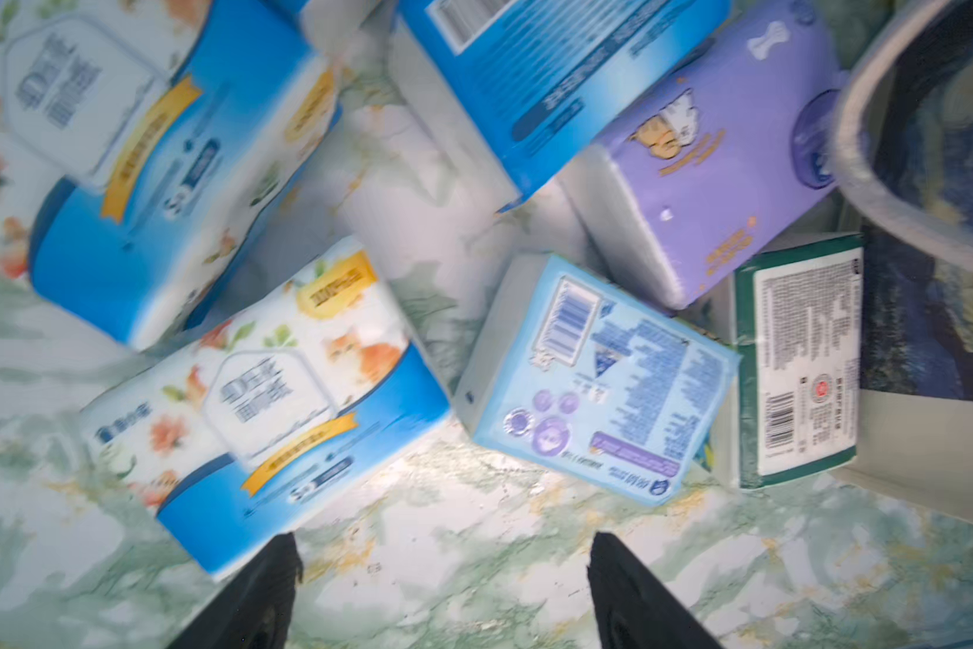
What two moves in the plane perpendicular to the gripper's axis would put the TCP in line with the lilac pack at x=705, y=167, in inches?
It's 5 inches to the right and 3 inches up in the gripper's frame.

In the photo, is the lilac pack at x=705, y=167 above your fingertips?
Yes.

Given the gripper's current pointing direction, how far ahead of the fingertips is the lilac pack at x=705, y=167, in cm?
14 centimeters or so.

